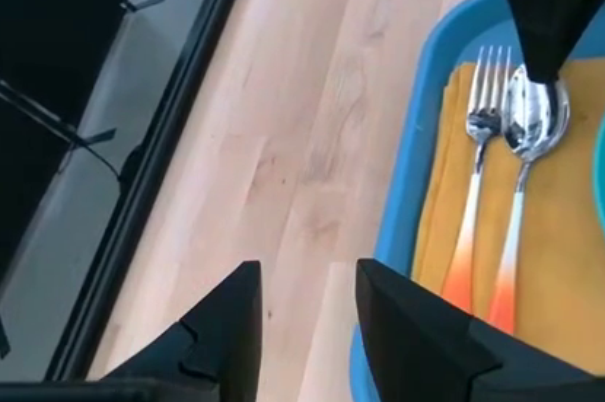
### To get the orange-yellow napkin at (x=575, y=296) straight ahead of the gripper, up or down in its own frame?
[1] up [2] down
[2] down

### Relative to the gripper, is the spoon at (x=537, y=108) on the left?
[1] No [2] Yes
[1] No

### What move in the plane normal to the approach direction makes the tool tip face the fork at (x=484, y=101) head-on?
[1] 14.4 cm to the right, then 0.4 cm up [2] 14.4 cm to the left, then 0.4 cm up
[1] 14.4 cm to the right, then 0.4 cm up

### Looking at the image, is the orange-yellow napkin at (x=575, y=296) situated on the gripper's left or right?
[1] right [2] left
[1] right

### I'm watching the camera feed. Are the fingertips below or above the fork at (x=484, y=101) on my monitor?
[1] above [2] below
[2] below

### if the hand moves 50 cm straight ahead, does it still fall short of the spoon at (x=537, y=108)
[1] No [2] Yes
[1] No

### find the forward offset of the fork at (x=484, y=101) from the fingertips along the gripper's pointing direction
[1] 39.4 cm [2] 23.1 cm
[2] 23.1 cm

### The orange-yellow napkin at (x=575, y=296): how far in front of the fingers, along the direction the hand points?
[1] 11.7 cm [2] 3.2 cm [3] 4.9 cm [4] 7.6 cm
[1] 11.7 cm

